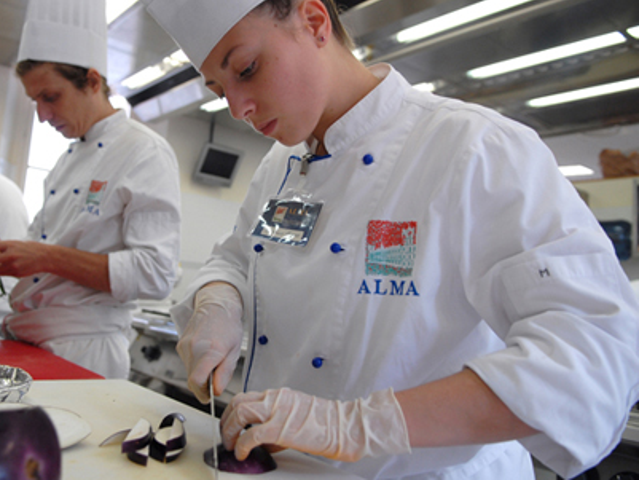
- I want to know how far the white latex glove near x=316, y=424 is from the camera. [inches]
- Approx. 37.4 in.
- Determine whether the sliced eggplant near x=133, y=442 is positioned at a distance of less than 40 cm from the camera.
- No.
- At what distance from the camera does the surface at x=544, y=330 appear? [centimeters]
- Approx. 91.9 cm.
